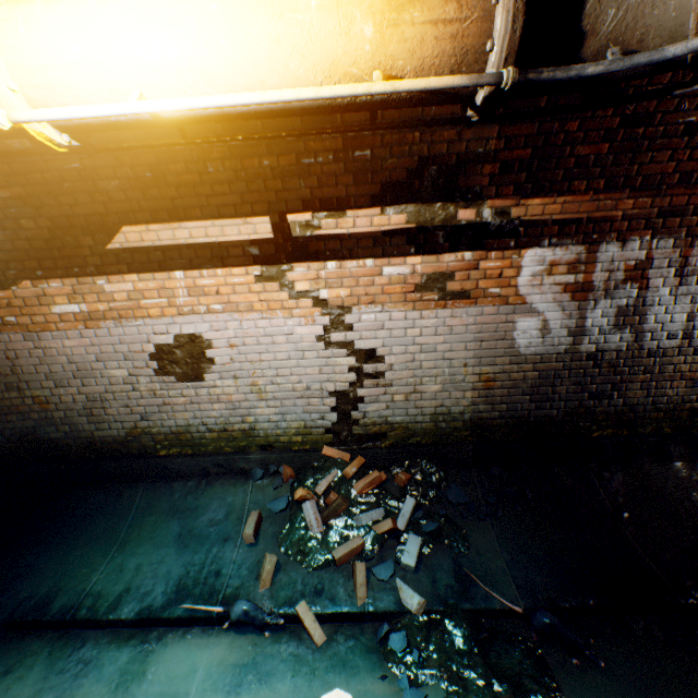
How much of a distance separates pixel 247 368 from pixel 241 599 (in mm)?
2078

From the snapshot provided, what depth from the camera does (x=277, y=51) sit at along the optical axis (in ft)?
4.49

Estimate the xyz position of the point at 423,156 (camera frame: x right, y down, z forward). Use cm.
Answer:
(63, -161, 292)

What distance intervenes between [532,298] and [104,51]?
3580 mm

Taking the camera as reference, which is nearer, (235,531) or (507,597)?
(507,597)

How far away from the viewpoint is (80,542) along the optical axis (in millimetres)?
3598

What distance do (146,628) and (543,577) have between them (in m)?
3.39

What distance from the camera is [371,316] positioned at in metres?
3.59

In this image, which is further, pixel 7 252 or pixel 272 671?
pixel 7 252

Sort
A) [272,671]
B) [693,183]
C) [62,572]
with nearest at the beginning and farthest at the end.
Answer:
[272,671], [693,183], [62,572]

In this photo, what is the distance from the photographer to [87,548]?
3.54m

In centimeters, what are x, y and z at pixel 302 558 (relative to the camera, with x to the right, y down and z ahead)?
(-43, 196, 326)

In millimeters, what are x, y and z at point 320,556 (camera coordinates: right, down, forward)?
(-266, 1915, 3217)

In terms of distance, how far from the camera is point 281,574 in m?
3.17

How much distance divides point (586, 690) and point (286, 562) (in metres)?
2.39

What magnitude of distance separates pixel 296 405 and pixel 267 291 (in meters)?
1.30

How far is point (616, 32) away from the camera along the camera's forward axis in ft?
4.31

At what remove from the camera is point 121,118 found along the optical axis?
5.14 feet

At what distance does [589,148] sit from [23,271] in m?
5.34

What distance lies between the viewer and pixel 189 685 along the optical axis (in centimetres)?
252

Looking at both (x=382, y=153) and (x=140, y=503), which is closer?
(x=382, y=153)

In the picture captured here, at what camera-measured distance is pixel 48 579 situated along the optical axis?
327 centimetres

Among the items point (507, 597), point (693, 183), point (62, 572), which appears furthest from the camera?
point (62, 572)
